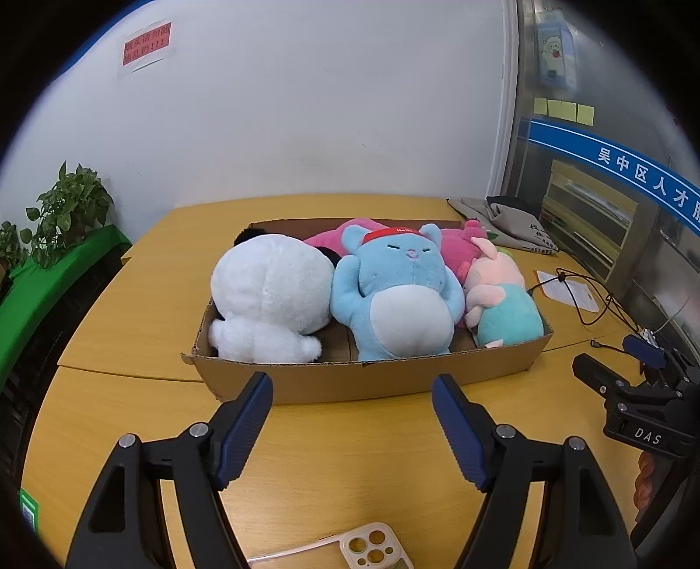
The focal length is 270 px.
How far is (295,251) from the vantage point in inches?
12.16

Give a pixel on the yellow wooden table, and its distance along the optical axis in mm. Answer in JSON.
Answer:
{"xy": [131, 307], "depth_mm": 420}

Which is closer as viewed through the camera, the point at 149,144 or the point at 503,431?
the point at 503,431

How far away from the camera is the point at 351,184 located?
94.6 centimetres

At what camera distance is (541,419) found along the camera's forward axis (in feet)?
0.919

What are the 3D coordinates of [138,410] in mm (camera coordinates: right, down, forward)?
(-288, 144, 262)

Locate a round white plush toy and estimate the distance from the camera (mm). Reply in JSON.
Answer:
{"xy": [271, 298], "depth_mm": 283}

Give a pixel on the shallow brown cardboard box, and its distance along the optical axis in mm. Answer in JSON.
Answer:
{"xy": [372, 381], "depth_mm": 280}

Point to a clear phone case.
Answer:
(374, 547)

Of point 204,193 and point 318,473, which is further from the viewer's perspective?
point 204,193

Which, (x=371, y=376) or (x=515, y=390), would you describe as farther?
(x=515, y=390)

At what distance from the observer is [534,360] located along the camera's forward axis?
12.95 inches

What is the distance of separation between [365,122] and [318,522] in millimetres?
1042

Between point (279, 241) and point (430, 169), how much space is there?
0.864 meters

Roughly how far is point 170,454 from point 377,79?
1045 millimetres

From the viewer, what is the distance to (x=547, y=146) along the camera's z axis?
714mm

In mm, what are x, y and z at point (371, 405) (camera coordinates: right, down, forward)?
(25, 121, 309)

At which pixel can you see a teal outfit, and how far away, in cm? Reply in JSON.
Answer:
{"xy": [503, 302], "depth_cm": 31.3}

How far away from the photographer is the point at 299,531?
0.615ft

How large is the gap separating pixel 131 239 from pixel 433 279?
50.36 inches

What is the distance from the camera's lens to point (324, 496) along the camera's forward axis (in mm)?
220

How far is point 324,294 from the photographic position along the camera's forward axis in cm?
32.4
